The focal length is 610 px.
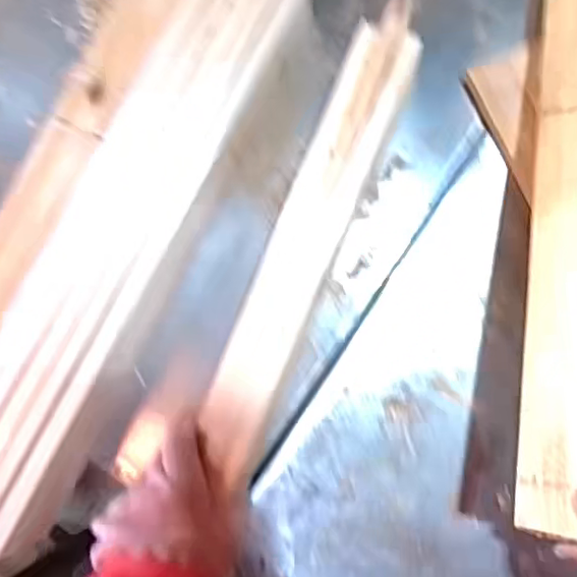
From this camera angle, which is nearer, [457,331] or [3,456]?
[3,456]

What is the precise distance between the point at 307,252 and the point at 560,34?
280mm

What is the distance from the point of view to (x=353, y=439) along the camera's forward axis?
51.9cm

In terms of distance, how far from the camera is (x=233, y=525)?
43.1 centimetres

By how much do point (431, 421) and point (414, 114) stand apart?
271 mm

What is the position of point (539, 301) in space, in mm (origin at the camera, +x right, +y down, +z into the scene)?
(182, 10, 431)

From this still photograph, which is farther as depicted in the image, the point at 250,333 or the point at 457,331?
the point at 457,331

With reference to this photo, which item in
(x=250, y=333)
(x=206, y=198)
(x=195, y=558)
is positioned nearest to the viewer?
(x=195, y=558)

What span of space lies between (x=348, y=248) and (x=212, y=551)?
0.871 feet

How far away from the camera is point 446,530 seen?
506 millimetres

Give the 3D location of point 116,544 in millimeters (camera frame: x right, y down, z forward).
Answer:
(-113, 169, 412)

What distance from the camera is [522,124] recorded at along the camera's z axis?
0.514 m

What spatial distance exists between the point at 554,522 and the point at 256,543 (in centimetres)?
24.6

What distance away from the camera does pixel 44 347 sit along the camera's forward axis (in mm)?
476

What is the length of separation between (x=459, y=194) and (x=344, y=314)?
5.96 inches

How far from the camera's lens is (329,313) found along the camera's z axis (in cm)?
53.3

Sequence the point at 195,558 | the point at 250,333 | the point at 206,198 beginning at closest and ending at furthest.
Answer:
the point at 195,558, the point at 250,333, the point at 206,198

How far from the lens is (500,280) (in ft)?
1.725

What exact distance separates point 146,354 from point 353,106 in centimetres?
27.3

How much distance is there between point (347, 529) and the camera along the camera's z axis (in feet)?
1.704

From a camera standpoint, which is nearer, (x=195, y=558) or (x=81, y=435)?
(x=195, y=558)

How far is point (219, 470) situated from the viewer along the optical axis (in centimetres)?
44.1

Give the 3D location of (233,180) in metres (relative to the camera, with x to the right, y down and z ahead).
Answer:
(-0.047, -0.094, 0.532)
